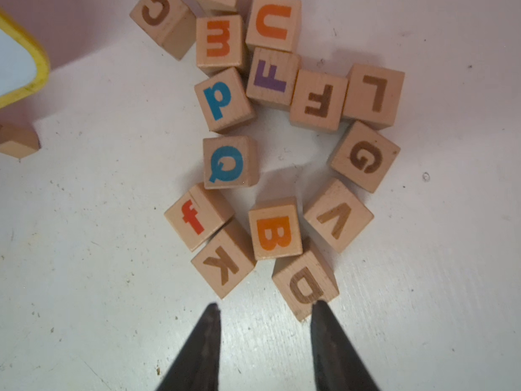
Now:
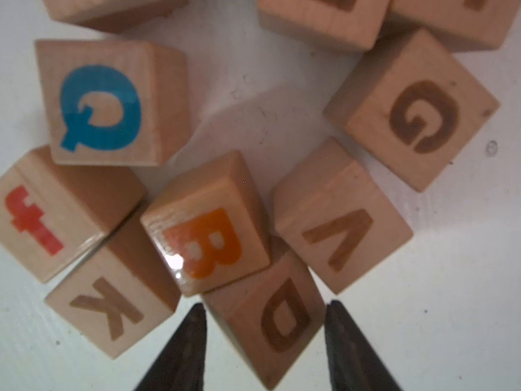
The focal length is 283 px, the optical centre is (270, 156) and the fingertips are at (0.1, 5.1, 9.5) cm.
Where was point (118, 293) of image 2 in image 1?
[227, 255]
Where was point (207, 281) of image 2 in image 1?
[271, 252]
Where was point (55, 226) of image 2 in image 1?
[201, 219]
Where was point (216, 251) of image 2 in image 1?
[278, 237]
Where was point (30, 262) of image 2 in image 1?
[187, 239]
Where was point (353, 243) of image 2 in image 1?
[343, 222]
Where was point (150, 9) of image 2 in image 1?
[243, 123]
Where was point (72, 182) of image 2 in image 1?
[210, 198]
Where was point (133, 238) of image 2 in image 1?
[235, 227]
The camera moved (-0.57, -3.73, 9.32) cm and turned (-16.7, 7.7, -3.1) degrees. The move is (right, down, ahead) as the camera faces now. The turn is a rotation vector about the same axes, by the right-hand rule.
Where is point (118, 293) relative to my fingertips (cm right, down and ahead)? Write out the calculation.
Match in image 1: (227, 255)
Lens distortion: small
With the camera's turn undone = (227, 255) rotated by (16.7, -7.7, 3.1) degrees = (187, 167)
Disparity in y = 167 - 293 = -126 px
Pixels from centre = 167 - 156 = 11 px
Depth = (focal length * move down - pixels from centre * move ahead) / disparity = (283 * (-3.73) - 11 * 9.32) / (-126) = (-1055.59 - 102.52) / (-126) = -1158.11 / (-126) = 9.2 cm
Right of the camera: about -4.9 cm
Down from the camera: about 4.2 cm
From the fingertips = (right, down, depth) - fingertips = (-4.9, 4.2, 9.2) - (0.1, 5.1, 9.5) = (-5.0, -0.9, -0.3) cm
If I closed now, would that point be between the fingertips? no
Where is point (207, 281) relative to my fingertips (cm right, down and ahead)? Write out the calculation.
Match in image 1: (271, 252)
Lens distortion: small
With the camera's turn undone = (271, 252) rotated by (16.7, -7.7, 3.1) degrees = (231, 165)
Disparity in y = 165 - 281 = -116 px
Pixels from centre = 165 - 156 = 9 px
Depth = (focal length * move down - pixels from centre * move ahead) / disparity = (283 * (-3.73) - 9 * 9.32) / (-116) = (-1055.59 - 83.88) / (-116) = -1139.47 / (-116) = 9.8 cm
Right of the camera: about -2.2 cm
Down from the camera: about 4.0 cm
From the fingertips = (right, down, depth) - fingertips = (-2.2, 4.0, 9.8) - (0.1, 5.1, 9.5) = (-2.3, -1.1, 0.3) cm
If I closed now, would that point be between the fingertips? maybe
